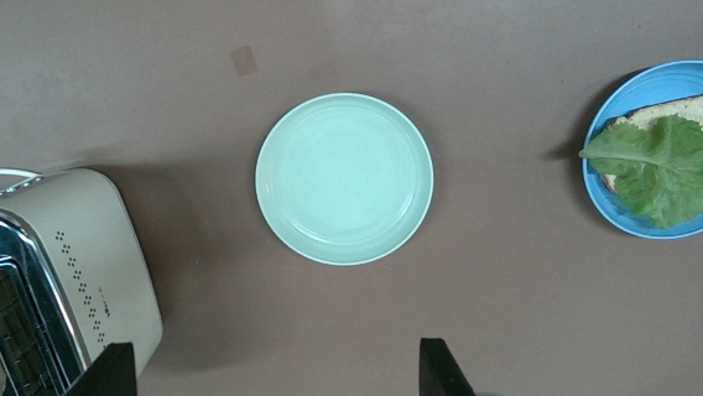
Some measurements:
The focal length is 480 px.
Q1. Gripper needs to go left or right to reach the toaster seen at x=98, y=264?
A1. left

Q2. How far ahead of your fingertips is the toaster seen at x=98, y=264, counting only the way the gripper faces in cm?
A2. 30.8 cm

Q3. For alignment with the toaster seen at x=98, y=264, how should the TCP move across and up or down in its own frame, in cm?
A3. left: 20.2 cm, then down: 5.9 cm

